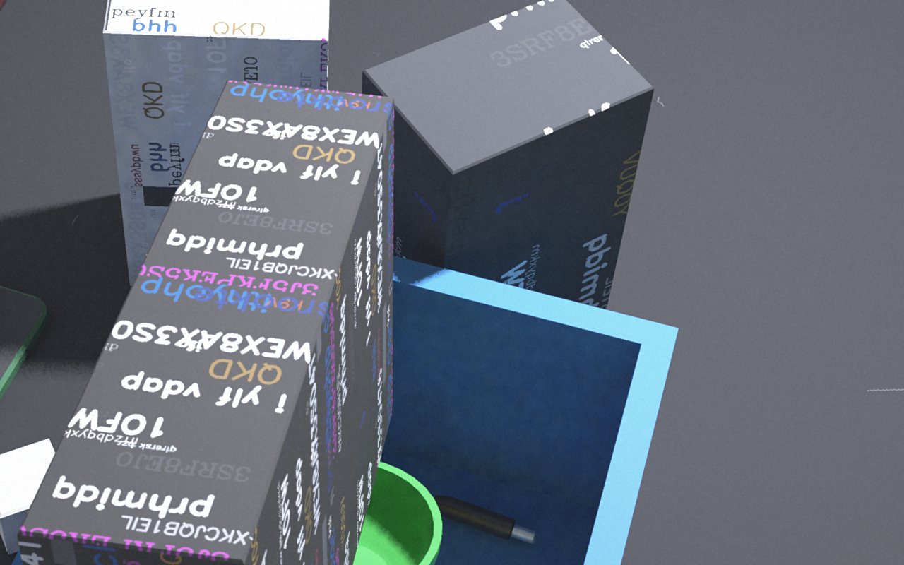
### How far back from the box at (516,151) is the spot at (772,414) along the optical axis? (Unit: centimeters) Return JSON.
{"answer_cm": 13.0}

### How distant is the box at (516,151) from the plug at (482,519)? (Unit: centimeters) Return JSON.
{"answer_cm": 16.7}

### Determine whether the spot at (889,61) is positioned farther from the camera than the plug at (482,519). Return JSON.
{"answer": true}

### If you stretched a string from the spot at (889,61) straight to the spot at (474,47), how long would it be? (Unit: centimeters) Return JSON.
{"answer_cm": 35.3}

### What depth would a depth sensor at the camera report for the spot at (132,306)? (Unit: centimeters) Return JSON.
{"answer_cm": 51.2}

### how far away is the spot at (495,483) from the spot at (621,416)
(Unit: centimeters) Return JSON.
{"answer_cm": 8.3}

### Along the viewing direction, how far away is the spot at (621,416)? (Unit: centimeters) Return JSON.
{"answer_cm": 71.8}

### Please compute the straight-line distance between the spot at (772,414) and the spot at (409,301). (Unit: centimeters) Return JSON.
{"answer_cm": 20.8}

